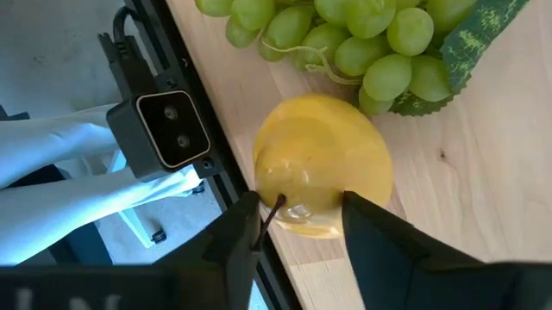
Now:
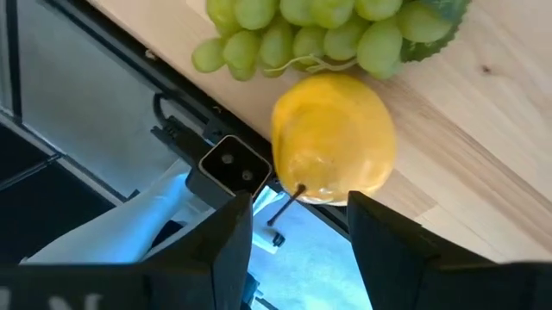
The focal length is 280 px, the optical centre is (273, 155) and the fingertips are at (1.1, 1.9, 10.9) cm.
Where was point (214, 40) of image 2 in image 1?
out of view
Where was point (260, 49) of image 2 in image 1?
[272, 21]
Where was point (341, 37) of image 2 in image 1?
[358, 52]
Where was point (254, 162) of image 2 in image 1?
[194, 131]
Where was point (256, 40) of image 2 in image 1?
[273, 10]
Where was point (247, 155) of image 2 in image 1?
[193, 122]
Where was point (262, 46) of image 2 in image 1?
[276, 19]
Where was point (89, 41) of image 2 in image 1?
out of view
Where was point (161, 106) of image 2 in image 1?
[125, 22]
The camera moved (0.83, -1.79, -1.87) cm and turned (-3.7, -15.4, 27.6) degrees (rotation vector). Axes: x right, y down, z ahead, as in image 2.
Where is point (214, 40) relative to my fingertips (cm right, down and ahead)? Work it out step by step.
In image 1: out of view, so can't triangulate
Estimated depth ≈ 14.7 cm
Right of the camera = (x - centre x) · depth / focal length = (214 - 273) · 14.7 / 280 = -3.1 cm
Down from the camera = (y - centre y) · depth / focal length = (40 - 155) · 14.7 / 280 = -6.0 cm
From the fingertips = (right, down, depth) - fingertips = (-3.1, -6.0, 14.7) - (1.1, 1.9, 10.9) = (-4.2, -7.9, 3.8) cm
If I closed now, would that point be between the fingertips? no
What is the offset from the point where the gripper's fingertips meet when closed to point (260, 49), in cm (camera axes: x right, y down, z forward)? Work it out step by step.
In image 1: (272, 21)
Lens distortion: small
Without the rotation = (272, 21) rotated by (3.7, 15.4, -27.6) degrees = (277, -4)
Disparity in y = -4 - 49 = -53 px
Pixels from centre = -4 - 155 = -159 px
Depth = (focal length · move down - pixels from centre · move ahead) / disparity = (280 · (-1.79) - (-159) · (-1.87)) / (-53) = (-501.2 - 297.33) / (-53) = -798.53 / (-53) = 15.1 cm
Right of the camera = (x - centre x) · depth / focal length = (260 - 273) · 15.1 / 280 = -0.7 cm
Down from the camera = (y - centre y) · depth / focal length = (49 - 155) · 15.1 / 280 = -5.7 cm
From the fingertips = (right, down, depth) - fingertips = (-0.7, -5.7, 15.1) - (1.1, 1.9, 10.9) = (-1.8, -7.6, 4.2) cm
If I closed now, would that point be between the fingertips? no
